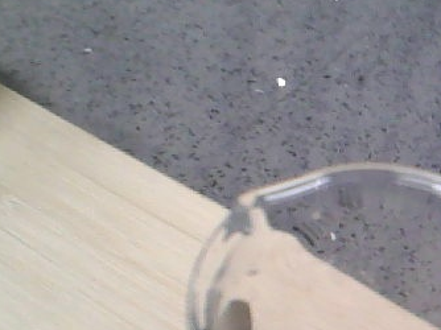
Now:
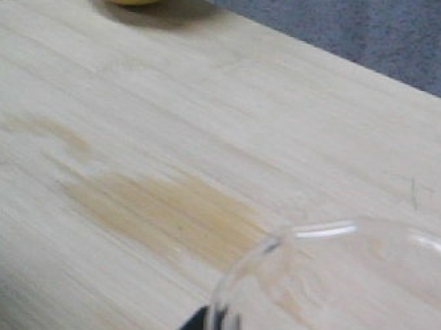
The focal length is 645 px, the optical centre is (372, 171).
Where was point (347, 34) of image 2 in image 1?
[194, 92]
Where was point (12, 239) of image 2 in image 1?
out of view
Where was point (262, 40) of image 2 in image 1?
[44, 148]
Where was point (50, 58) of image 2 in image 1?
out of view
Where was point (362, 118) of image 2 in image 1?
[172, 313]
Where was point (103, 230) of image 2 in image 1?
out of view
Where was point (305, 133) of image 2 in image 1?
out of view
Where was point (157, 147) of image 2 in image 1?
out of view
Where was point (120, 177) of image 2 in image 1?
out of view
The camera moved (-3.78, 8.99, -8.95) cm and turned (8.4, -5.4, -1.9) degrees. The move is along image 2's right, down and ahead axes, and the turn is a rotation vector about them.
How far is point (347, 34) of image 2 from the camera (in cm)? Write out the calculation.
In image 1: (194, 92)
Lens distortion: small
With the camera's turn undone = (194, 92) rotated by (-8.4, 5.4, 1.9) degrees = (260, 183)
Parallax in y = 183 - 34 = 149 px
Pixels from centre = 183 - 171 = 12 px
Depth = (focal length * move down - pixels from centre * move ahead) / parallax = (645 * 8.99 - 12 * (-8.95)) / 149 = (5798.55 - (-107.4)) / 149 = 5905.95 / 149 = 39.6 cm
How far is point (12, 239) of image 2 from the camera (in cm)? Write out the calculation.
In image 1: out of view, so can't triangulate
Estimated depth: about 19.1 cm
